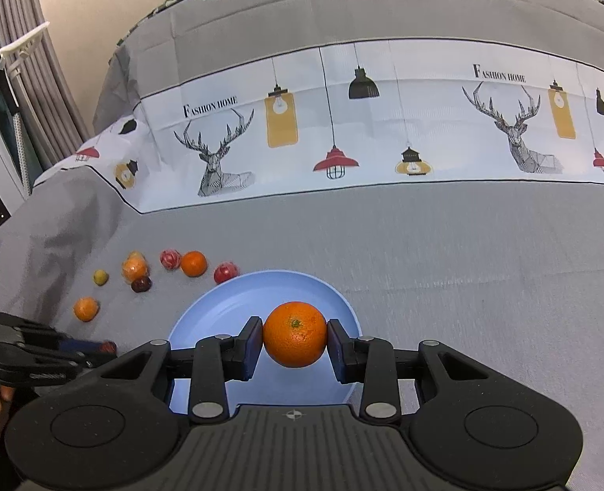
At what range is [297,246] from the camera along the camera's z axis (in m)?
0.39

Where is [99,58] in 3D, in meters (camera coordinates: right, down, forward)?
(-0.690, -0.659, 0.681)

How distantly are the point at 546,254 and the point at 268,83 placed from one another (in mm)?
568

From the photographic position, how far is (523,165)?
1.368 ft

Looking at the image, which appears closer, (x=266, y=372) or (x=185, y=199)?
(x=266, y=372)

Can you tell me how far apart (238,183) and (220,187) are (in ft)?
0.13

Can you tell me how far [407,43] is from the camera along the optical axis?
17.56 inches

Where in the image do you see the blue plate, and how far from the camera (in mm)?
[227, 307], 325 mm

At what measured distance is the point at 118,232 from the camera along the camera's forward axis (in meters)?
0.51

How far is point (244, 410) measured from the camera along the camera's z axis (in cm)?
5.7

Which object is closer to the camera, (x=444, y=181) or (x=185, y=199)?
(x=444, y=181)

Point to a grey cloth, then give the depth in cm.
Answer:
(455, 248), 32.9 cm

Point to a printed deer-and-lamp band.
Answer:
(337, 122)

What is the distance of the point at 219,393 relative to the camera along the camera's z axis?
2.50 inches

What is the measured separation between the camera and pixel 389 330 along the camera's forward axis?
10.70 inches

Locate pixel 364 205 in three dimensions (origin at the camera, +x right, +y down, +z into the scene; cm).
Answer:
(9.3, -6.0, 43.1)

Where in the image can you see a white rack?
(14,70)

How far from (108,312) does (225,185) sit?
322 millimetres

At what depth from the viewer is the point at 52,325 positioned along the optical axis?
0.35 meters

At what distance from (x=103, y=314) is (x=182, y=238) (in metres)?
0.18

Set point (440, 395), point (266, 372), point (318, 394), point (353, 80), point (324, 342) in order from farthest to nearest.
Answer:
point (353, 80)
point (266, 372)
point (318, 394)
point (324, 342)
point (440, 395)
